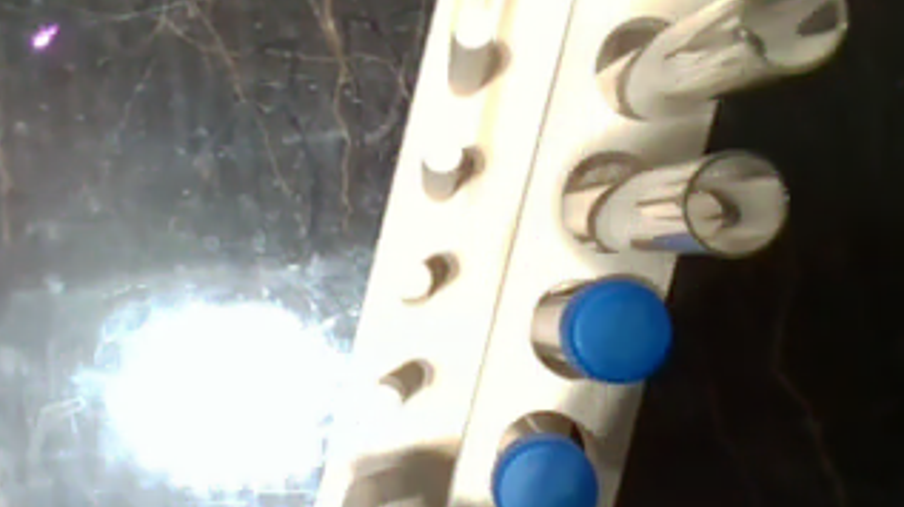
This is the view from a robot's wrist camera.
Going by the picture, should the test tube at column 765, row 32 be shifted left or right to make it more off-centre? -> right
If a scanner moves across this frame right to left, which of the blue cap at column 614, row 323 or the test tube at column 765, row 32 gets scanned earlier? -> the test tube
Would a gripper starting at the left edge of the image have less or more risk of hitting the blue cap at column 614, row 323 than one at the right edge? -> less
